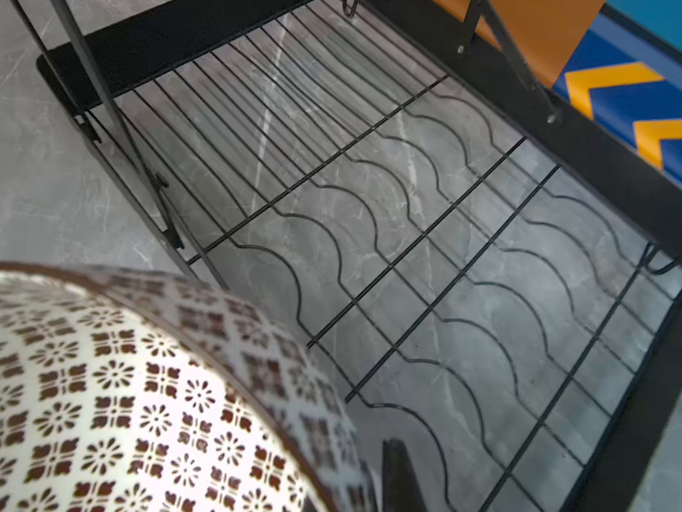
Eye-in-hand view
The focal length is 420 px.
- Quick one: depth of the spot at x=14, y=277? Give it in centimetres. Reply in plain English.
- The distance from the camera to the spot at x=14, y=277 is 7.5 cm.
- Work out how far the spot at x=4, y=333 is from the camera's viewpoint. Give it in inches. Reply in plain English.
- Seen from the camera, the spot at x=4, y=333 lies at a depth of 4.0 in.
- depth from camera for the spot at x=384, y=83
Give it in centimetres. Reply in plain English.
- Relative to the camera, the spot at x=384, y=83 sits at a depth of 37.7 cm.
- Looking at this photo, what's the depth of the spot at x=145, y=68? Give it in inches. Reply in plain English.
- From the viewpoint of this photo, the spot at x=145, y=68 is 13.1 in away.
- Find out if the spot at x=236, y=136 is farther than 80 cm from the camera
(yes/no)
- No.
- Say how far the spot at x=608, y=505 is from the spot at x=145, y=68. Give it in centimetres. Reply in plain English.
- The segment joining the spot at x=608, y=505 and the spot at x=145, y=68 has a length of 40.1 cm.
